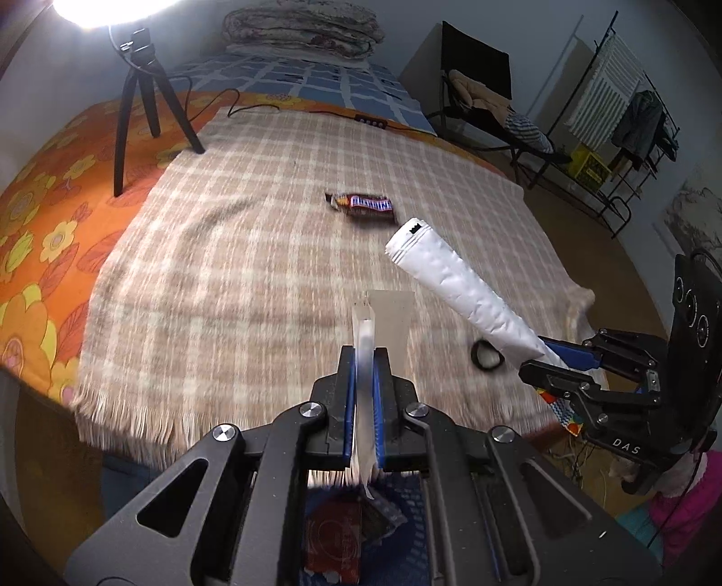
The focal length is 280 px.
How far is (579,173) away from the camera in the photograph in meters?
1.439

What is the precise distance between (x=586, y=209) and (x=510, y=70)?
153.4 centimetres

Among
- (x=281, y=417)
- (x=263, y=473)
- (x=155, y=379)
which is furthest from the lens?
(x=155, y=379)

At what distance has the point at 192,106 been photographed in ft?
1.251

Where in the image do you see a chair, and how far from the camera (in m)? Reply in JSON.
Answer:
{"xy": [476, 63], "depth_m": 1.118}

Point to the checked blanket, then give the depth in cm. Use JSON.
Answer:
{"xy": [253, 252], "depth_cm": 23.3}

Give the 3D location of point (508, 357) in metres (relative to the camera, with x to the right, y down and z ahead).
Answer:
(0.098, 0.044, 0.163)

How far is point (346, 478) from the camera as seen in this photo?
0.519 ft

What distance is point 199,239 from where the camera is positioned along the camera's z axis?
222 millimetres

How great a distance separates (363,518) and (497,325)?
0.516 feet

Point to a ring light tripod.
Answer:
(144, 90)

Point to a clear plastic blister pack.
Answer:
(391, 316)

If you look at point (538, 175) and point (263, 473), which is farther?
point (538, 175)

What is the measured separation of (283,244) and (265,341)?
0.097 metres

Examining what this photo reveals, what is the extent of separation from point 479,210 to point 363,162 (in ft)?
0.662

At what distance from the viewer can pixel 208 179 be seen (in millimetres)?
268

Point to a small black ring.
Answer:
(486,355)

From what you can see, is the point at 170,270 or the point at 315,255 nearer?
the point at 170,270

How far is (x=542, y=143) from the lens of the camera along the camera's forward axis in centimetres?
86.9

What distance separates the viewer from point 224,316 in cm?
19.5

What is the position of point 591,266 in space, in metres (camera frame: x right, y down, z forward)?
(1.408, -0.152, 1.266)

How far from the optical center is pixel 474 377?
9.26 inches
